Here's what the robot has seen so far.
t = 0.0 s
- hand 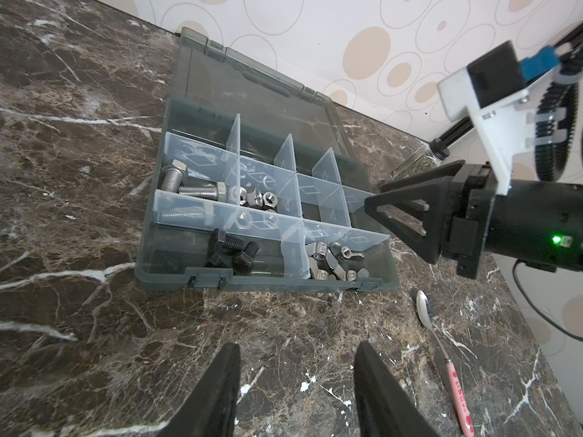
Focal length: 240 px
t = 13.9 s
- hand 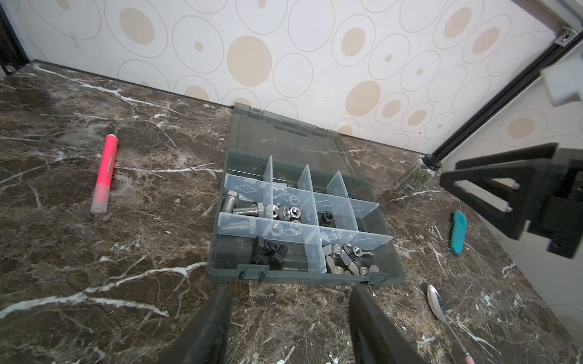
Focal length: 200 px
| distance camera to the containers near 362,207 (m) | 0.400 |
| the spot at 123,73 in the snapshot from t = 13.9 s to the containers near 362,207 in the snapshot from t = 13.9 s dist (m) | 0.587 |
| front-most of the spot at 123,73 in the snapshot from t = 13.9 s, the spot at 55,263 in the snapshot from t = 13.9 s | spot at 55,263 in the snapshot from t = 13.9 s |
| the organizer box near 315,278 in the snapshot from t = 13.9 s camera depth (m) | 0.274 |
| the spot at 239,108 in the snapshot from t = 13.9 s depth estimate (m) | 0.510 |
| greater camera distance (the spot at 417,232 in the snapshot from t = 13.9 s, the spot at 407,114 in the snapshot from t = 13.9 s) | spot at 407,114 in the snapshot from t = 13.9 s |
